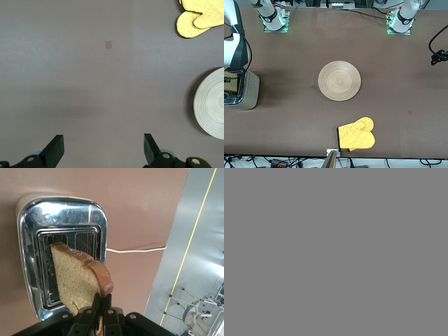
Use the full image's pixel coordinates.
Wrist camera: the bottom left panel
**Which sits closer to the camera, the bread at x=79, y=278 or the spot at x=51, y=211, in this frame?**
the bread at x=79, y=278

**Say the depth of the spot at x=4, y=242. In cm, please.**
approximately 33.8 cm

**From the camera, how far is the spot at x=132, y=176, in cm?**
approximately 47.7 cm

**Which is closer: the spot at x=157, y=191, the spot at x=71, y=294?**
the spot at x=71, y=294

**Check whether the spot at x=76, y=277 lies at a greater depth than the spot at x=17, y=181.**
no

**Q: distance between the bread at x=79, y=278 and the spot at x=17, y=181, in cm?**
approximately 30.0 cm

